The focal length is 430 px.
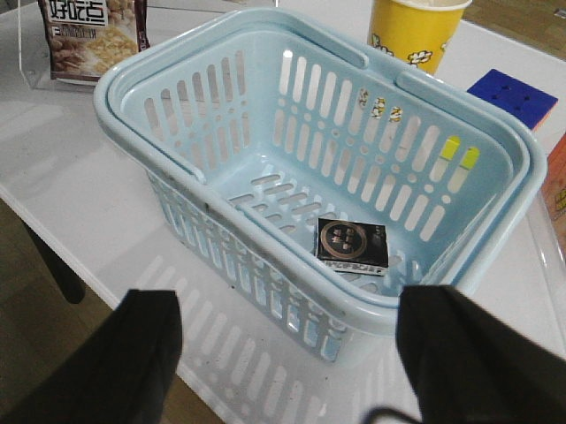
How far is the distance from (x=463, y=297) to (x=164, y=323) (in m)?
0.067

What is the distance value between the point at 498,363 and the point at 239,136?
17.96 inches

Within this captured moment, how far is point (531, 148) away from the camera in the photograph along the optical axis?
1.080 ft

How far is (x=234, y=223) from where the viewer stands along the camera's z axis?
10.71 inches

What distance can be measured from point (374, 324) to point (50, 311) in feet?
3.986

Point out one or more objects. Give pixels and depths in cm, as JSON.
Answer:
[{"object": "blue cube", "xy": [517, 98], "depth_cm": 53.2}, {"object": "snack packet", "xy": [93, 36], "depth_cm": 57.9}, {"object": "light-blue basket", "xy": [266, 62], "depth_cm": 46.2}, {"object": "yellow popcorn cup", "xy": [416, 30], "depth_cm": 50.3}, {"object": "tissue", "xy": [353, 246], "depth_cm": 44.5}]

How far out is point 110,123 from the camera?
32.0cm

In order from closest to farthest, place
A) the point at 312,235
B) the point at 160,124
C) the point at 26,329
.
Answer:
1. the point at 160,124
2. the point at 312,235
3. the point at 26,329

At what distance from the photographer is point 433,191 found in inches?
16.55

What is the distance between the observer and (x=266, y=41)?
0.445 metres

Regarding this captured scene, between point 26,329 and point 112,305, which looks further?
point 26,329

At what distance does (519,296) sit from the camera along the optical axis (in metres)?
0.462

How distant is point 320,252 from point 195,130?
0.590 feet

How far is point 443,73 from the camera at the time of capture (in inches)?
28.12

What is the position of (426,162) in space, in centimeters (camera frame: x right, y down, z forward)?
(13.7, -3.7, 40.8)

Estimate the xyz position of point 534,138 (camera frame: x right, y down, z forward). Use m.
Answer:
(0.194, -0.049, 0.335)

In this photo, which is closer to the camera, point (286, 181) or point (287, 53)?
point (287, 53)

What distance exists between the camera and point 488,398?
7.3 centimetres
